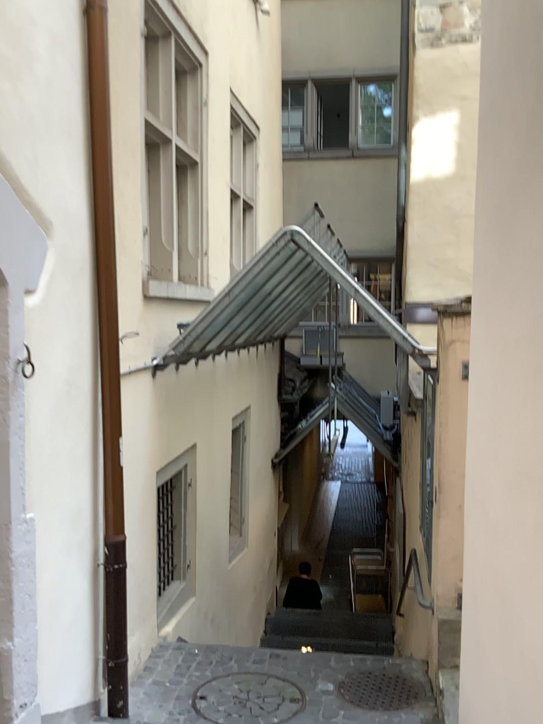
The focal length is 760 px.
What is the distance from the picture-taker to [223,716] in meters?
4.05

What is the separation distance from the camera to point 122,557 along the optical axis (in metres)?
3.91

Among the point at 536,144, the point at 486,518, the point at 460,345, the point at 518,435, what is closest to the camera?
the point at 536,144

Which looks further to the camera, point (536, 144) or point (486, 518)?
point (486, 518)

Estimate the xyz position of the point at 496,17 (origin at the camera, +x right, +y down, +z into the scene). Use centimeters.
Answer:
(71, -108, 246)

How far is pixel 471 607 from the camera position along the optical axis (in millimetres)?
2628

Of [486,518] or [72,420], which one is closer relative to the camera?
[486,518]

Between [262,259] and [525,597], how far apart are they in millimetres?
3368

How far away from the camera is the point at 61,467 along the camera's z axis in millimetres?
3407

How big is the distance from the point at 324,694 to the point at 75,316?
273 cm

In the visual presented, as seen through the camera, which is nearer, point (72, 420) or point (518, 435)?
point (518, 435)

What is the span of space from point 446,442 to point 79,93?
271 cm

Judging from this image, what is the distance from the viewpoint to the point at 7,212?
278 cm

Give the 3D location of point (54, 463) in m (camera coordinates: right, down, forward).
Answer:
(-0.95, 0.45, 3.34)

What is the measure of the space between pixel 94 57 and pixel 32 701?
2.87 m

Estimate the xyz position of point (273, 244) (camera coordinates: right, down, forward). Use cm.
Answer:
(2, -75, 491)

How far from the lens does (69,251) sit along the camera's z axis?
3.43 m

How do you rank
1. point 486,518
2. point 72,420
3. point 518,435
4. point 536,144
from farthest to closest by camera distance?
point 72,420 > point 486,518 > point 518,435 > point 536,144

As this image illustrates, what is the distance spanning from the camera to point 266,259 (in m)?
4.93

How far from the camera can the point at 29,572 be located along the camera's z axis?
3056 mm

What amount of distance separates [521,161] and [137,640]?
370 cm

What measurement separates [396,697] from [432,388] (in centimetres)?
186

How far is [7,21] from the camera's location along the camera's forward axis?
111 inches
